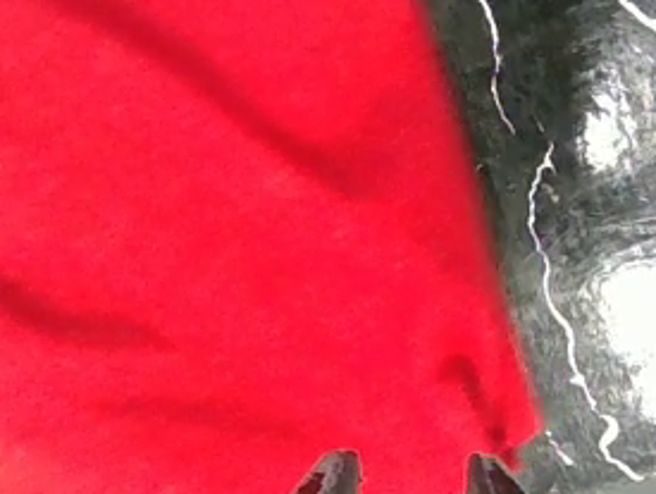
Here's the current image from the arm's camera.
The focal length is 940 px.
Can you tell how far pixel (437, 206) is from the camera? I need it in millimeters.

212 millimetres

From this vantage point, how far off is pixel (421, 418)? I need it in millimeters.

222 millimetres

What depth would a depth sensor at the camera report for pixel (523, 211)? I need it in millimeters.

217 millimetres

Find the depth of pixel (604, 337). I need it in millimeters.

221 millimetres

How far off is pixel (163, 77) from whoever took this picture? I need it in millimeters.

210 millimetres

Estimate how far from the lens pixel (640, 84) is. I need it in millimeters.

205 millimetres

